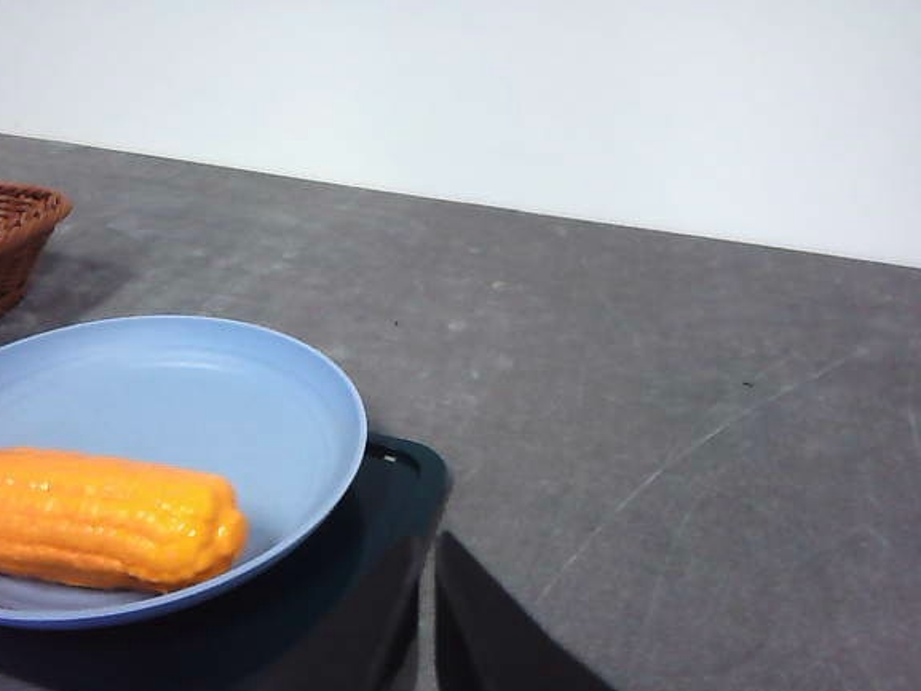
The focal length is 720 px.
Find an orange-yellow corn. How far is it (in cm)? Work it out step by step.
Position in the image: (67, 517)
Opposite edges: (65, 584), (78, 454)
Apparent span = sqrt((78 - 65)**2 + (584 - 454)**2) = 131 px
Physical span ~ 4.6 cm
Distance from the camera = focal length * physical span / apparent span = 720 * 4.6 / 131 = 25.3 cm
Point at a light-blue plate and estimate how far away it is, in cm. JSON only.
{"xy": [189, 391], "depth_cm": 37.1}
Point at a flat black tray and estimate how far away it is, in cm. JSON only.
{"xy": [380, 529], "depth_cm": 30.6}
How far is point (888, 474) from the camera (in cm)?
38.2
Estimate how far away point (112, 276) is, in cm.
51.1
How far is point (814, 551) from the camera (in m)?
0.33
